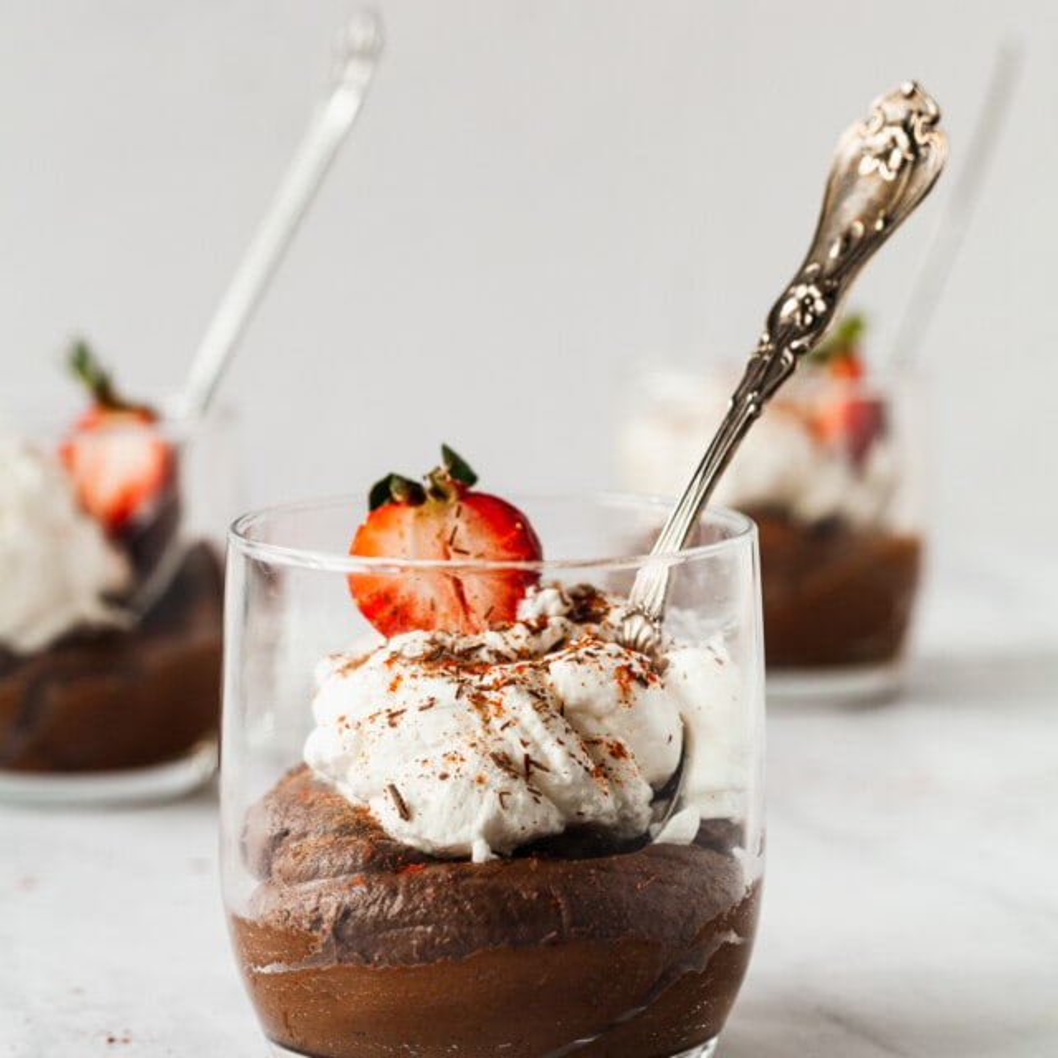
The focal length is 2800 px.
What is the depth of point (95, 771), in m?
0.55
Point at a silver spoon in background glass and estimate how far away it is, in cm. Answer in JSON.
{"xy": [270, 248], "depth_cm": 56.1}
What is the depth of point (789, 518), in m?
0.61
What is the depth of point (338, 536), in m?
0.42
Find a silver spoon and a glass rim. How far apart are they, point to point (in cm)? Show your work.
Silver spoon: at (809, 305), depth ≈ 43.1 cm
Glass rim: at (460, 566), depth ≈ 37.4 cm
Offset in the image plane ≈ 6.6 cm
Depth offset = 43.1 - 37.4 = 5.7 cm
Straight-line distance = √(offset in the image plane² + depth offset²) = √(6.6² + 5.7²) = 8.7 cm
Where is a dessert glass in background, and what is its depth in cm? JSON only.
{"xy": [807, 509], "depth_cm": 61.5}
